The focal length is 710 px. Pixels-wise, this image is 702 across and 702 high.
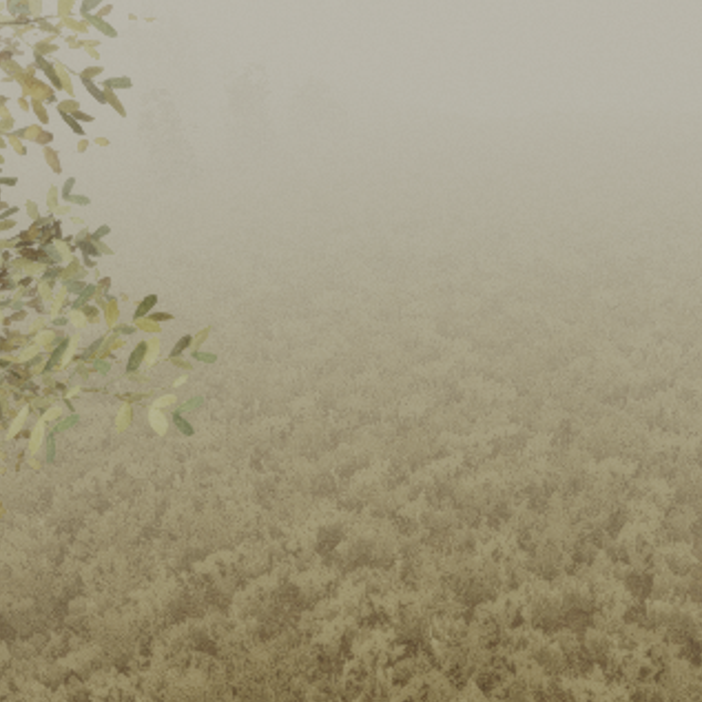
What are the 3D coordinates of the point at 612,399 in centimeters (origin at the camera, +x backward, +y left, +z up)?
(-1089, -420, -77)

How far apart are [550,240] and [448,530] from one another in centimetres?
1152

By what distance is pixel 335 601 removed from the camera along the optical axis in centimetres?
719

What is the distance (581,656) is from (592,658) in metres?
0.11

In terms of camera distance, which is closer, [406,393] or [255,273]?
[406,393]

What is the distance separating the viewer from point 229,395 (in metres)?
11.7

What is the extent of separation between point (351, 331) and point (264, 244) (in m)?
6.74

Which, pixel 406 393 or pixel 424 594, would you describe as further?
pixel 406 393

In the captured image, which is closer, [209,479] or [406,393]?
[209,479]

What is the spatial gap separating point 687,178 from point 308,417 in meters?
20.1

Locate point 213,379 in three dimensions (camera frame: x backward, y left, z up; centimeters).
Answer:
(-1237, 223, -47)

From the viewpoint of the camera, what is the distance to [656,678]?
6.41m

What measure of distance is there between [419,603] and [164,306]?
36.0 feet

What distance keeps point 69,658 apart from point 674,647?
557 cm

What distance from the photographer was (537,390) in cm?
1097

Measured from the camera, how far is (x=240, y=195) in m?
25.0

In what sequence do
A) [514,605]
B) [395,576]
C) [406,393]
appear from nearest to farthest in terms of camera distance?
1. [514,605]
2. [395,576]
3. [406,393]

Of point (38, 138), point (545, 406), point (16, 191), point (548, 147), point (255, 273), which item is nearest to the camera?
point (38, 138)

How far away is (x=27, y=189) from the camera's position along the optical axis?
2711 centimetres

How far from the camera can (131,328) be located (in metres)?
3.37

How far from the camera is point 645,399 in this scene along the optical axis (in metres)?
10.3
